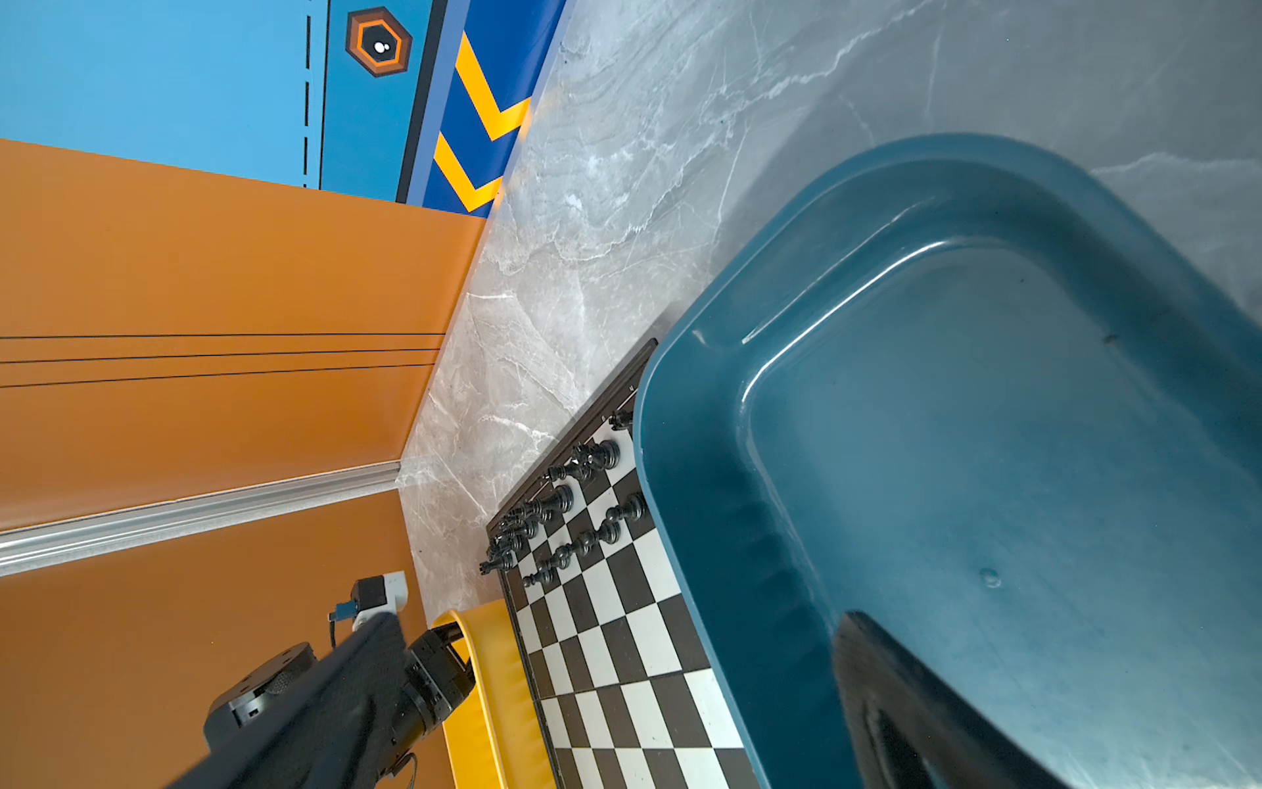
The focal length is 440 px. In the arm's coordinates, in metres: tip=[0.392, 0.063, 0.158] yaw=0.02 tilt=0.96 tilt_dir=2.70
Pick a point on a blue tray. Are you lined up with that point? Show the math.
Blue tray: pixel (948, 420)
Spot straight below the gripper: (880, 492)
Gap right in the picture ≈ 0.021 m
Gap up in the picture ≈ 0.031 m
Picture right, in the arm's axes = (cos(yaw), sin(yaw)) = (cos(0.02), sin(0.02)) = (1.000, 0.020)
Picture up, in the arm's axes = (-sin(yaw), cos(yaw)) = (-0.020, 1.000)
Move = gap right × picture right + gap up × picture up = 0.021 × (1.000, 0.020) + 0.031 × (-0.020, 1.000) = (0.020, 0.031) m
Target = tip + move = (0.392, 0.063) + (0.020, 0.031) = (0.412, 0.094) m
Length of the move = √(0.020² + 0.031²) = 0.037 m
Lined up (within 0.02 m)? 0.037 ≥ 0.02, so no
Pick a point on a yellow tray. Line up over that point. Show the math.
Yellow tray: pixel (497, 751)
Spot straight below the gripper: (880, 492)
Gap right in the picture ≈ -0.265 m
Gap up in the picture ≈ -0.270 m
Picture right, in the arm's axes = (cos(yaw), sin(yaw)) = (cos(0.02), sin(0.02)) = (1.000, 0.020)
Picture up, in the arm's axes = (-sin(yaw), cos(yaw)) = (-0.020, 1.000)
Move = gap right × picture right + gap up × picture up = -0.265 × (1.000, 0.020) + (-0.270) × (-0.020, 1.000) = (-0.260, -0.275) m
Target = tip + move = (0.392, 0.063) + (-0.260, -0.275) = (0.132, -0.212) m
Length of the move = √((-0.260)² + (-0.275)²) = 0.378 m
Lined up before moving (within 0.02 m)? 0.378 ≥ 0.02, so no
